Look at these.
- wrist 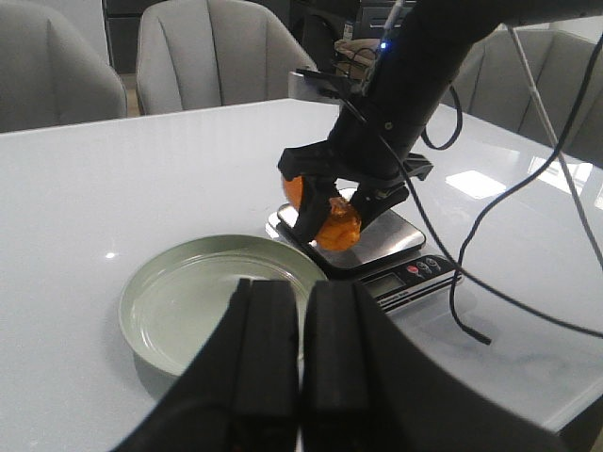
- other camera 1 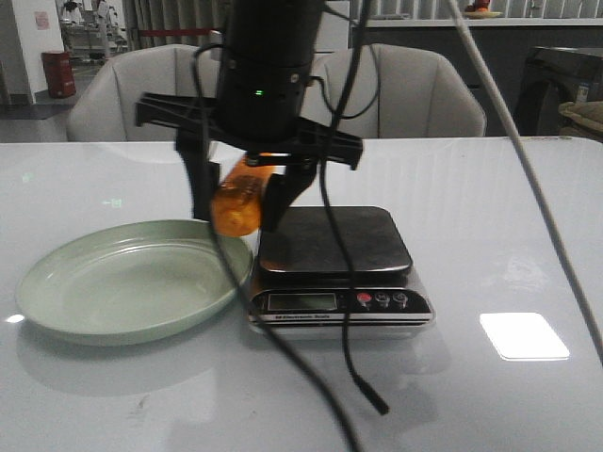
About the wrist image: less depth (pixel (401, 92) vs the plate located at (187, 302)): Pixel (401, 92)
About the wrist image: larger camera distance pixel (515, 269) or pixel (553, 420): Pixel (515, 269)
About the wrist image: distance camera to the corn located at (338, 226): 16.1 inches
